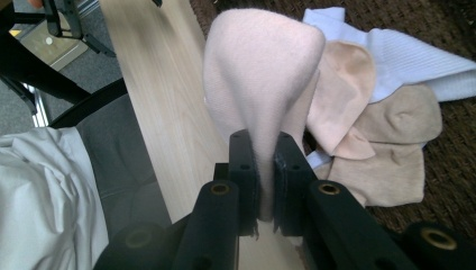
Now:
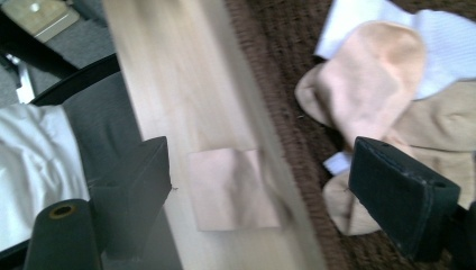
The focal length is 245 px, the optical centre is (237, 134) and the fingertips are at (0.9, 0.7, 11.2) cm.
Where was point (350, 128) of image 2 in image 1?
[318, 129]
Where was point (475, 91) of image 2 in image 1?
[416, 93]
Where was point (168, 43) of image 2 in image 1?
[166, 67]
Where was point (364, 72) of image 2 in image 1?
[325, 82]
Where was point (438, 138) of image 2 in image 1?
[391, 134]
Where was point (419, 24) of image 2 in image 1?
[371, 40]
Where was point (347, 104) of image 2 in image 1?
[314, 109]
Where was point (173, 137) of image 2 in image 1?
[173, 147]
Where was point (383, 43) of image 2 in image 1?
[340, 57]
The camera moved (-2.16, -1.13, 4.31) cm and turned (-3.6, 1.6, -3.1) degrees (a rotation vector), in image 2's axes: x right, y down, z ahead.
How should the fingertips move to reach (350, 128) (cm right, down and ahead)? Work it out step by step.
In image 1: (318, 129)
Lens distortion: small
With the camera's turn undone = (318, 129) rotated by (3.6, -1.6, 3.1) degrees = (311, 118)
Disparity in x = 311 - 350 = -39 px
Pixels from centre = 311 - 237 = 74 px
Depth = (focal length * move right - pixels from centre * move ahead) / disparity = (245 * (-2.16) - 74 * 4.31) / (-39) = (-529.2 - 318.94) / (-39) = -848.14 / (-39) = 21.7 cm
Right of the camera = (x - centre x) * depth / focal length = (350 - 237) * 21.7 / 245 = 10.0 cm
Down from the camera = (y - centre y) * depth / focal length = (128 - 134) * 21.7 / 245 = -0.5 cm
Offset = (right, down, depth) - fingertips = (10.0, -0.5, 21.7) - (0.9, 0.7, 11.2) = (9.1, -1.2, 10.5) cm
Between the fingers? no
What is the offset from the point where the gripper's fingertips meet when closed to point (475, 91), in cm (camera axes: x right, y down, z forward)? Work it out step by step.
In image 1: (416, 93)
Lens distortion: small
With the camera's turn undone = (416, 93) rotated by (3.6, -1.6, 3.1) degrees = (410, 88)
Disparity in x = 410 - 475 = -65 px
Pixels from centre = 410 - 237 = 173 px
Depth = (focal length * move right - pixels from centre * move ahead) / disparity = (245 * (-2.16) - 173 * 4.31) / (-65) = (-529.2 - 745.63) / (-65) = -1274.83 / (-65) = 19.6 cm
Right of the camera ≈ 19.2 cm
Down from the camera ≈ -3.5 cm
Offset = (right, down, depth) - fingertips = (19.2, -3.5, 19.6) - (0.9, 0.7, 11.2) = (18.3, -4.2, 8.4) cm
Between the fingers? no
